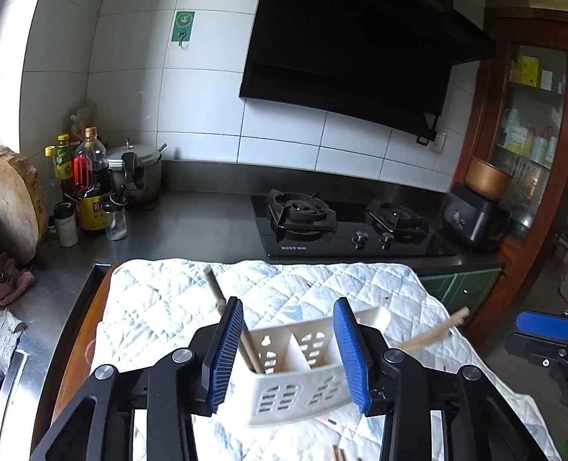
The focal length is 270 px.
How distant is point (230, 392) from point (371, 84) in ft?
3.478

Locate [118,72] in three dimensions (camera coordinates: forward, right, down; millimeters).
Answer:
(737, -618, -592)

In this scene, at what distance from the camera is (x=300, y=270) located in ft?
2.001

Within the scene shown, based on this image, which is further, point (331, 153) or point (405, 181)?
point (405, 181)

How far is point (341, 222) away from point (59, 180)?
94.9 centimetres

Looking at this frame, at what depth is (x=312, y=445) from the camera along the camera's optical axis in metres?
0.259

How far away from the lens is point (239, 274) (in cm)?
56.3

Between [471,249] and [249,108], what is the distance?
3.563 ft

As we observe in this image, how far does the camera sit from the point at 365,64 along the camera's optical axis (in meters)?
0.848

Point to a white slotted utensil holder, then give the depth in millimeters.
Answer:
[300, 371], 228 millimeters

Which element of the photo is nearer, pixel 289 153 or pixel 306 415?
pixel 306 415

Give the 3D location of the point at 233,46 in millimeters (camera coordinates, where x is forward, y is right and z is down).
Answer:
(804, -186, -672)

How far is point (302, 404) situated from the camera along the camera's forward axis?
0.885 ft

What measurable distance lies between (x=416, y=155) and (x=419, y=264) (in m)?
0.651

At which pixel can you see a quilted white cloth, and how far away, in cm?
[285, 290], 53.8 cm

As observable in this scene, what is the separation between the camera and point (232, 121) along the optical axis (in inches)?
37.24

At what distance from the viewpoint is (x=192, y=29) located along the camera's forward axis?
0.736m

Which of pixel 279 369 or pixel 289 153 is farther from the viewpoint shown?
pixel 289 153

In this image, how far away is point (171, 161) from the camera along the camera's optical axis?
3.055ft
